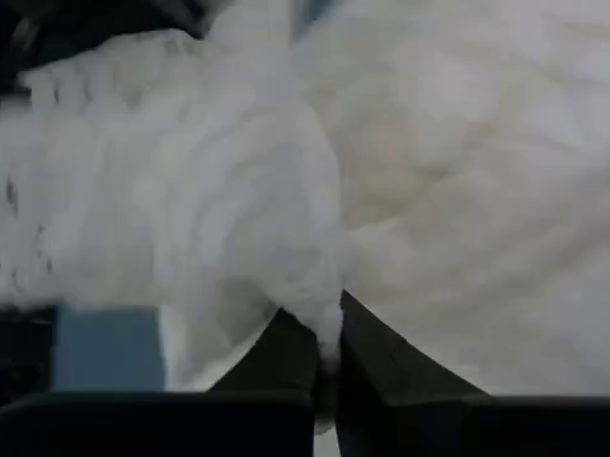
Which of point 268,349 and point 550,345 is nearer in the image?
point 268,349

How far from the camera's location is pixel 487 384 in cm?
15.2

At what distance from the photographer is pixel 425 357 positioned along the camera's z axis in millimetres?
68

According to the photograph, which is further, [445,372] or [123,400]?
[445,372]

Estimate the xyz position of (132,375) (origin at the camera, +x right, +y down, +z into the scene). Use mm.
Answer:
(-129, 109, 298)

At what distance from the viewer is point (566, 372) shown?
5.41 inches

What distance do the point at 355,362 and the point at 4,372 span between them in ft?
1.521

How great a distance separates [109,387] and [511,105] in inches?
12.97

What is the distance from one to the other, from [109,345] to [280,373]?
1.058ft

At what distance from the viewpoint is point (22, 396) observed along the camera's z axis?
0.380 meters

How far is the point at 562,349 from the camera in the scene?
140 millimetres

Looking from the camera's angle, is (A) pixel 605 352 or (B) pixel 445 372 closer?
(B) pixel 445 372

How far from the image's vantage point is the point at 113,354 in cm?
32.2

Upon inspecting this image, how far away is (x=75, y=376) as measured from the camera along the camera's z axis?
1.172 ft

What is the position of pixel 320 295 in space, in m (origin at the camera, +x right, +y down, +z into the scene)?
(0.004, 0.016, 0.098)

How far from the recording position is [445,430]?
0.138ft

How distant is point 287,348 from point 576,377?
11.4 centimetres

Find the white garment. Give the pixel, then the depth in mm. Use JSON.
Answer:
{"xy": [317, 311], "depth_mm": 87}
